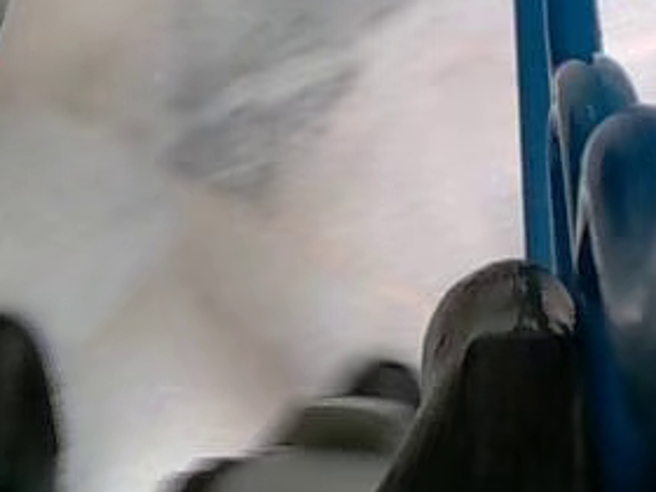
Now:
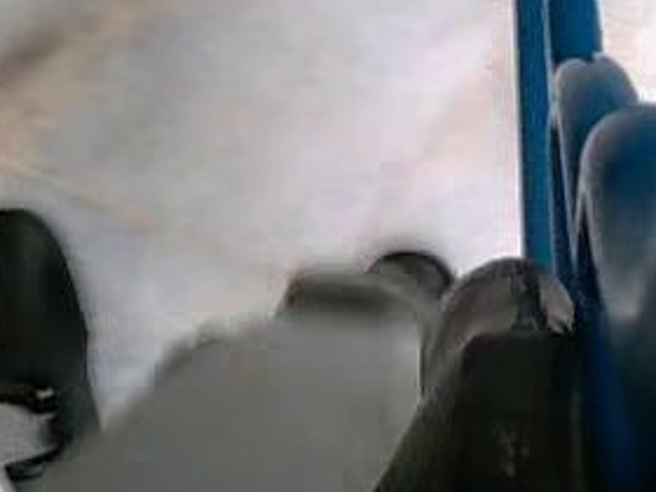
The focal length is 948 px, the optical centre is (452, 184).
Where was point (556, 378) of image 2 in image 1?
on the gripper
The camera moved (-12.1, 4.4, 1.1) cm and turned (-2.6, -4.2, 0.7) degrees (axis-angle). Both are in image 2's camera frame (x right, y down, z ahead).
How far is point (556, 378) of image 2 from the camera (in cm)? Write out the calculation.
Match in image 1: it moves with the camera, so can't triangulate
Depth ~ 7.7 cm
